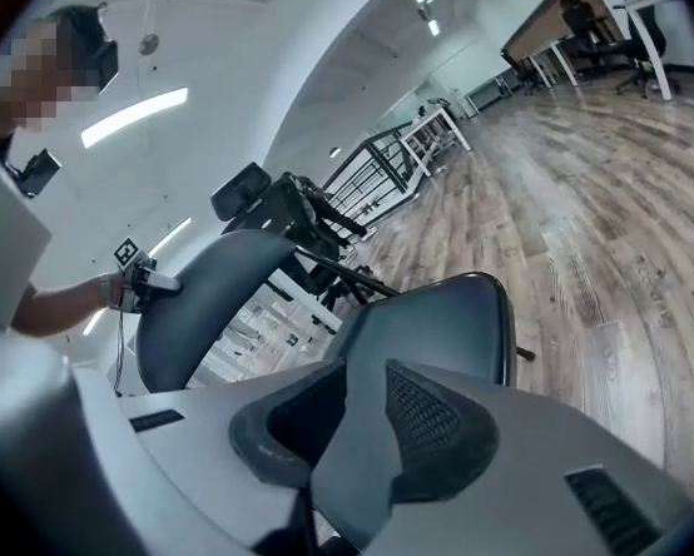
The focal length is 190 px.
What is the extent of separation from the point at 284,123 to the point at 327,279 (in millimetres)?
2723

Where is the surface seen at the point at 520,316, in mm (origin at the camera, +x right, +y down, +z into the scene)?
(568, 138, 479)

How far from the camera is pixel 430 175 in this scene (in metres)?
2.563

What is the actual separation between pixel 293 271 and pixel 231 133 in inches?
143.36

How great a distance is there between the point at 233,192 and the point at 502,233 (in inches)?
53.17

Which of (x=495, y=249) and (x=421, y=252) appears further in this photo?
(x=421, y=252)

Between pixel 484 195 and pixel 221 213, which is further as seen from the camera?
pixel 484 195

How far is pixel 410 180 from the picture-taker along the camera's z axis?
9.185 feet

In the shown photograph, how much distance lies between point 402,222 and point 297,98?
2.280m

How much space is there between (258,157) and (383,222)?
264.1 cm

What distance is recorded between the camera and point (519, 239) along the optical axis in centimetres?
65.3

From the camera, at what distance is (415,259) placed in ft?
4.109

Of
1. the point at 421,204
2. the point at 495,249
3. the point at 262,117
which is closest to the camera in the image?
the point at 495,249

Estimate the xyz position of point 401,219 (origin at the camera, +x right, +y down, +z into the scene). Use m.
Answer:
(0.633, -0.679, 2.083)

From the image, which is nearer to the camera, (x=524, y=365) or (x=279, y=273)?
(x=524, y=365)

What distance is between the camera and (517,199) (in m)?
0.792

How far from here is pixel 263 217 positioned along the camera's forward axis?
38.21 inches

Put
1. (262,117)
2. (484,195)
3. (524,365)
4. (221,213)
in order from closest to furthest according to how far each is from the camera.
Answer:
1. (524,365)
2. (221,213)
3. (484,195)
4. (262,117)

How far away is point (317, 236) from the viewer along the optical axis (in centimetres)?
125.4

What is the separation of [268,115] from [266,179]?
2514 millimetres

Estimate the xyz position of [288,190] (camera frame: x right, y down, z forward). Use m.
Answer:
(-0.341, -0.495, 1.005)

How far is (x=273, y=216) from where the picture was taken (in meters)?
1.011

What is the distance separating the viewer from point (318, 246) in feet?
4.124
